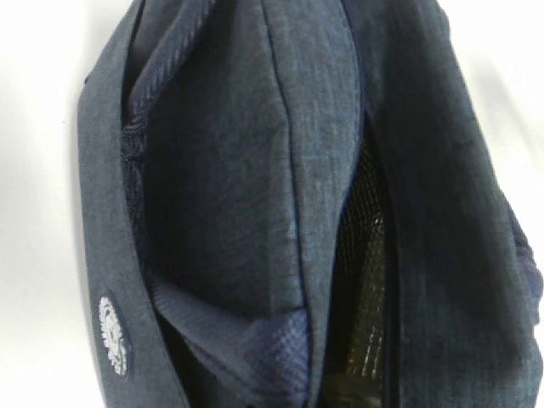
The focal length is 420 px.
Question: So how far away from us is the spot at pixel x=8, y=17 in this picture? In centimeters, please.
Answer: 29 cm.

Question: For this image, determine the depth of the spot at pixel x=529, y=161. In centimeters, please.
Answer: 45 cm.

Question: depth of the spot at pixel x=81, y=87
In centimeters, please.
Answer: 30 cm.

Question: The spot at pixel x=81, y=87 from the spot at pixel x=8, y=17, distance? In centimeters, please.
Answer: 7 cm.

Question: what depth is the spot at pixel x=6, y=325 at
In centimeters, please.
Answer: 25 cm.

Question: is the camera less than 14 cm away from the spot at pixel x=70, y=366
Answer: No.

